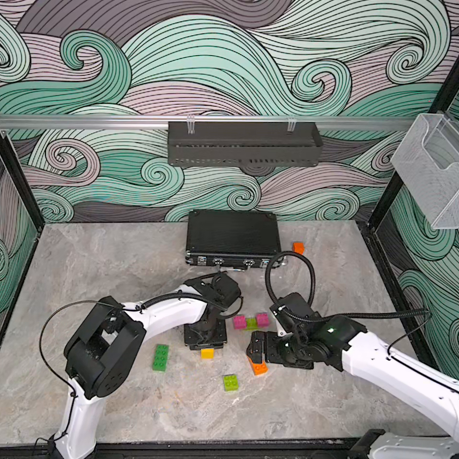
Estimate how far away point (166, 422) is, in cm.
82.1
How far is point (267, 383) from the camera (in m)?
0.879
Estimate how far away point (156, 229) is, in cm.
122.5
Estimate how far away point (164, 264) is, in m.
1.128
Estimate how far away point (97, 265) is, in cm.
112.2
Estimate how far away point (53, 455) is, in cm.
65.0
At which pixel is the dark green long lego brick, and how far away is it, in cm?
(161, 354), 91.1 cm
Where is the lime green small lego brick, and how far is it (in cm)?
(230, 382), 86.3 cm
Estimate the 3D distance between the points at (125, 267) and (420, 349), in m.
0.881
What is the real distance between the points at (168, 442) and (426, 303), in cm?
81.4
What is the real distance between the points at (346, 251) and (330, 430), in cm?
58.2
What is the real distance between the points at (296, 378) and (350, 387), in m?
0.133
